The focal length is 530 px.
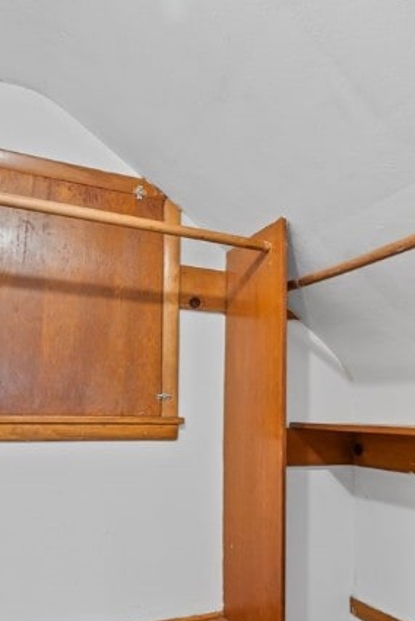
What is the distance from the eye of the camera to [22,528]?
169cm

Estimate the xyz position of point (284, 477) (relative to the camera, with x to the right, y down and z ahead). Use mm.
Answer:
(245, 533, 1626)

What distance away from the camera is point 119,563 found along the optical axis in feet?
5.87

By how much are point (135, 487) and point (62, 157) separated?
3.91 feet

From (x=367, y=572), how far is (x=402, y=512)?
359mm

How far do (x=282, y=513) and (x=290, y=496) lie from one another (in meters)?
0.51

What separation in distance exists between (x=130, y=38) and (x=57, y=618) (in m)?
1.78

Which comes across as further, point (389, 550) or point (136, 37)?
point (389, 550)

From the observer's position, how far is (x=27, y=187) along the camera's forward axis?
192 centimetres

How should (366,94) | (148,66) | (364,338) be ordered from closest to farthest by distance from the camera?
(366,94), (148,66), (364,338)

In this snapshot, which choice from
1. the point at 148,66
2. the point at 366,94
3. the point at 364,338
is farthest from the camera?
the point at 364,338

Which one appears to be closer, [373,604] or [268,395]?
[268,395]

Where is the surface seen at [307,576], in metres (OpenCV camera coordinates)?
(0.42, 1.12, 2.08)

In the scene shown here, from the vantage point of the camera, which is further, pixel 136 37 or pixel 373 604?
pixel 373 604

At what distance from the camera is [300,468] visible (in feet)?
6.98

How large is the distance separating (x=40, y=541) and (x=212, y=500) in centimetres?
63

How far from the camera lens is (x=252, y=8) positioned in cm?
135

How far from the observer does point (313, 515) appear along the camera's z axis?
213 centimetres

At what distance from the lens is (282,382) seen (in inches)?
65.7

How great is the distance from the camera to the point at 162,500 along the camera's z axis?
1.89 m

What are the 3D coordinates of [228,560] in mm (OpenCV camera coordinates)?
(79, 942, 1885)

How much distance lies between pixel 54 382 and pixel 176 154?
34.0 inches

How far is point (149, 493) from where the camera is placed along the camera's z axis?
188 centimetres
